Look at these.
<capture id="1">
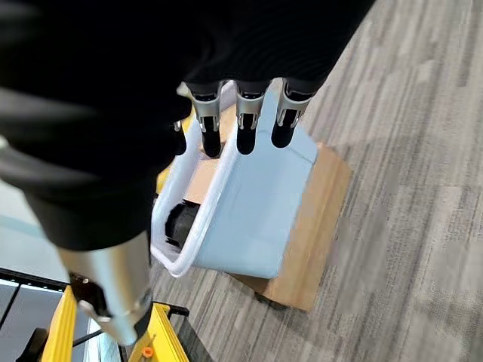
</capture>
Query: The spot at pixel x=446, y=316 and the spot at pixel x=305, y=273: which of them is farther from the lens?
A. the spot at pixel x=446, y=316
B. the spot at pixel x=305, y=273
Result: B
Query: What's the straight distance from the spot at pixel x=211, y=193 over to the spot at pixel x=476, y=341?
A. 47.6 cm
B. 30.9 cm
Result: A
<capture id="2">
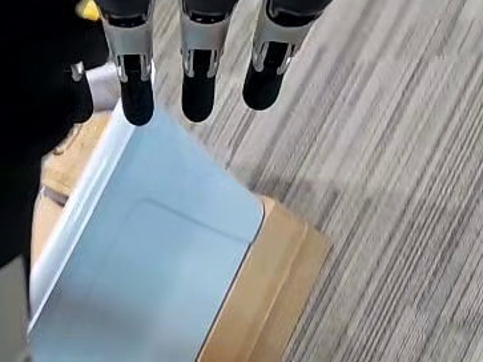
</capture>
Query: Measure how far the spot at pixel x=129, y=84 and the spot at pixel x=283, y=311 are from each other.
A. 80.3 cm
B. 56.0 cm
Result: B
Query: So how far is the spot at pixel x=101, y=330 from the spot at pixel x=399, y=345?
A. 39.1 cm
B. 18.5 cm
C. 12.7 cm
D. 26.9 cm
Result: A
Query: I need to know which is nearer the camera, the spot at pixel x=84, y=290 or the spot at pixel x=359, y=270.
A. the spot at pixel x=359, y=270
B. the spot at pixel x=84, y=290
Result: B
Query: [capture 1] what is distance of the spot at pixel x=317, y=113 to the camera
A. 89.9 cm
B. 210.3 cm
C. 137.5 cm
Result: A
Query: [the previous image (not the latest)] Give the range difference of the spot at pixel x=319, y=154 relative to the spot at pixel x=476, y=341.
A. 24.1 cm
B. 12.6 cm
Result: A
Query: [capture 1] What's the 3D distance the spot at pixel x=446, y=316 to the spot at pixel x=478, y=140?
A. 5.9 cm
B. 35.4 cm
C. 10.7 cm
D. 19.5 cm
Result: B
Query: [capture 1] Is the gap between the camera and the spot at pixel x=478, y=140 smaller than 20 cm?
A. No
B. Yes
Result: A
